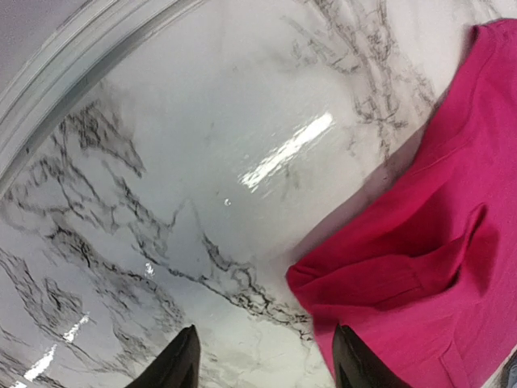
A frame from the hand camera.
Q1. Gripper needs to go left or right to reach the garment at <418, 274>?
A1. Right

Q2. How far ahead, along the approach direction, is the garment at <418, 274> from the gripper fingers?
A2. 0.6in

Q3. End effector frame, image vertical: up or down toward the garment at <418, 274>?
A3. Up

